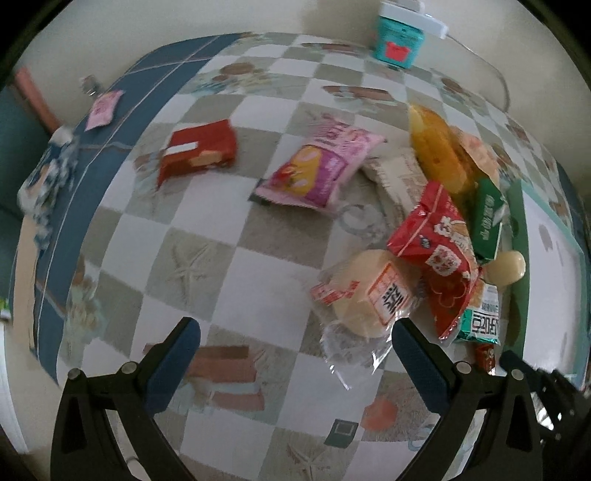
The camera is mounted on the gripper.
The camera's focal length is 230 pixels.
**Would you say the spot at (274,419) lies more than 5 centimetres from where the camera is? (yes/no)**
Yes

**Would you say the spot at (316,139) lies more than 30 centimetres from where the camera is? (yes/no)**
No

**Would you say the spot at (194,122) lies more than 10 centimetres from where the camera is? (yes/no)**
Yes

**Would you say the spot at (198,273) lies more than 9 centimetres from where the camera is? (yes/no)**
Yes

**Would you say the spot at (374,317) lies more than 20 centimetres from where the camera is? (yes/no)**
No

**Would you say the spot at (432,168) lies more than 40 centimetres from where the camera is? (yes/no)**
No

